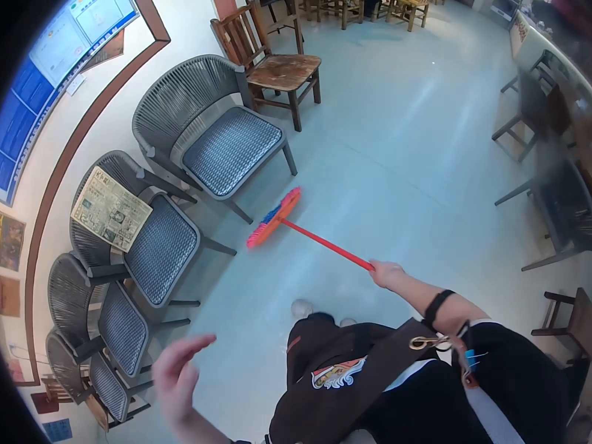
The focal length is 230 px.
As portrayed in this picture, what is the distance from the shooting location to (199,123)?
1.271 metres

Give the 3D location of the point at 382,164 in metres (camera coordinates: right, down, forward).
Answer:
(0.768, -0.533, 1.900)

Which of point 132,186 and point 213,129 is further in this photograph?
point 213,129

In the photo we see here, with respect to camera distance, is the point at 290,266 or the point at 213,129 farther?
the point at 290,266

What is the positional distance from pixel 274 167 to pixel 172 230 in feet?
2.097

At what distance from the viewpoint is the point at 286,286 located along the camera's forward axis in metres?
1.277

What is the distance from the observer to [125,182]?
0.836 metres

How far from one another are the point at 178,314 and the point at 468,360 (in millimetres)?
1486

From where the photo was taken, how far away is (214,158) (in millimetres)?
1035

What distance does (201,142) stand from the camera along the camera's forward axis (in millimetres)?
1090

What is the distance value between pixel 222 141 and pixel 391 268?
38.17 inches

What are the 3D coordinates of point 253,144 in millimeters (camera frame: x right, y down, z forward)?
(-205, -363, 1015)

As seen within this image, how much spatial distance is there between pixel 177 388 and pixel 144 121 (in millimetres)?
1112

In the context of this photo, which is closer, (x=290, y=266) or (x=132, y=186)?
(x=132, y=186)

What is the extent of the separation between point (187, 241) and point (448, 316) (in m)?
0.987

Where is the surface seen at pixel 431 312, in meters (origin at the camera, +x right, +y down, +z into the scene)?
(0.246, 0.168, 0.341)

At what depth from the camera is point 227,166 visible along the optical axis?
39.81 inches

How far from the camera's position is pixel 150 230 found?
0.981 metres

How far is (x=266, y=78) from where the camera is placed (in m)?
1.129

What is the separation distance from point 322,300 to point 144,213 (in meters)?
1.094

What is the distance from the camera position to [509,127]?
39.51 inches
